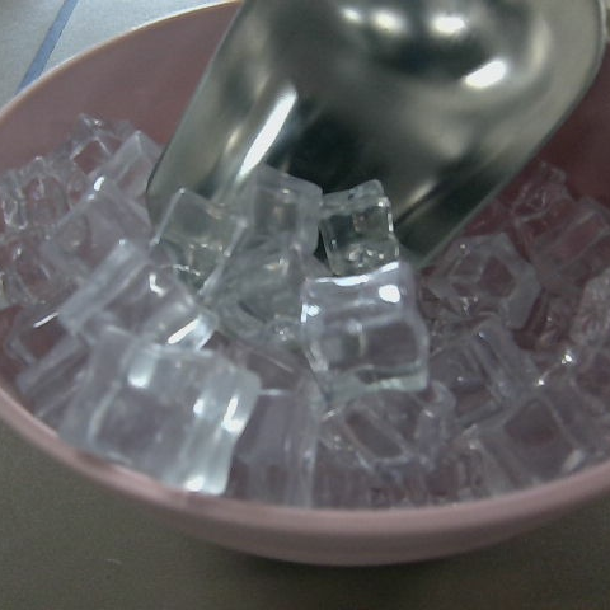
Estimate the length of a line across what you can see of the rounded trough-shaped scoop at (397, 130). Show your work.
Actual size ~ 10.6 cm
Edge pixels: (177, 130), (553, 130)
Size in pixels = 553 - 177 = 376 px
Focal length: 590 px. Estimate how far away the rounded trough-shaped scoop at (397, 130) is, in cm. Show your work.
Distance = focal length * actual size / size in pixels = 590 * 10.6 / 376 = 16.6 cm
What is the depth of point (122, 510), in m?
0.20
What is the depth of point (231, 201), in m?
0.14
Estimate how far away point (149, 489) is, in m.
0.12
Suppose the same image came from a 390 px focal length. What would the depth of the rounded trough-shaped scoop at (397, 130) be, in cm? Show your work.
Distance = focal length * actual size / size in pixels = 390 * 10.6 / 376 = 11.0 cm
